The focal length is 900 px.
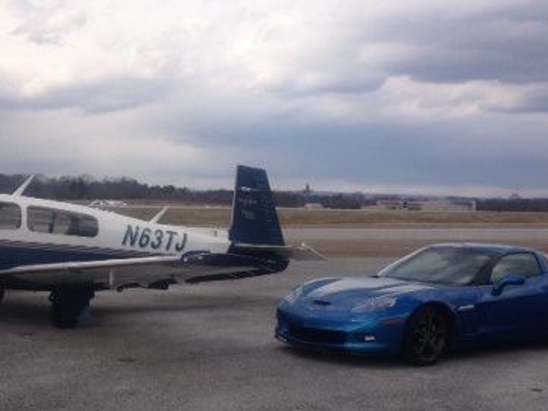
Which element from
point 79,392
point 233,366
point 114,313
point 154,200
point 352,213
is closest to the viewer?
point 79,392

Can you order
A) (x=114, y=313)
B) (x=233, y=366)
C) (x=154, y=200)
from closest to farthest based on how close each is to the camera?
1. (x=233, y=366)
2. (x=114, y=313)
3. (x=154, y=200)

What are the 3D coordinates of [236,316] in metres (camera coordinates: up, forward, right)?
(-1.66, 13.45, -0.57)

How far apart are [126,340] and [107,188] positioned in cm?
3748

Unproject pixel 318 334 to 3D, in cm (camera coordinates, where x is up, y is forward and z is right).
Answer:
(-137, 962, 47)

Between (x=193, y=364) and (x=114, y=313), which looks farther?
(x=114, y=313)

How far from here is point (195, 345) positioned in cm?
1067

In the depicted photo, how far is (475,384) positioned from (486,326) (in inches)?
57.3

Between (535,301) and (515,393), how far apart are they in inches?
94.9

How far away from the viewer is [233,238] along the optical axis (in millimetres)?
14812

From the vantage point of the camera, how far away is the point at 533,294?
10.7 metres

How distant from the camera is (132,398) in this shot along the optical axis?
7.68m

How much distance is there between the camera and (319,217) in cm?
6579

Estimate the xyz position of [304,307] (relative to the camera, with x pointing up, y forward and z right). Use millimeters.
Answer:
(-1110, 9871, 329)

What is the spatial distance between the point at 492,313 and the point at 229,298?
663 centimetres

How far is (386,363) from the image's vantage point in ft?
31.8

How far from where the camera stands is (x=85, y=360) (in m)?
9.48

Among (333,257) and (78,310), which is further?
(333,257)

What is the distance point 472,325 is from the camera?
10.0m

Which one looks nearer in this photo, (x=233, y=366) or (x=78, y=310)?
(x=233, y=366)

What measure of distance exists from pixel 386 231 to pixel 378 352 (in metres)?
38.4

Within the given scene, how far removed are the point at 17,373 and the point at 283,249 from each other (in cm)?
640

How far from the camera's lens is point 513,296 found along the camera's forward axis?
10446mm
